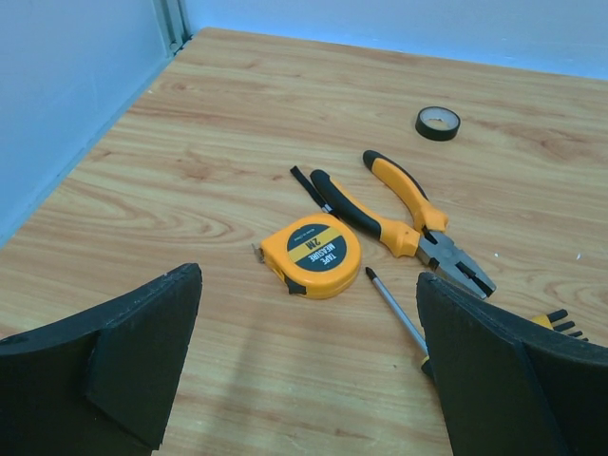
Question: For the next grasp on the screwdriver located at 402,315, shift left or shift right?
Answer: Right

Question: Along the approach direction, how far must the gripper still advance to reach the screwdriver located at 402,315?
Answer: 3.2 cm

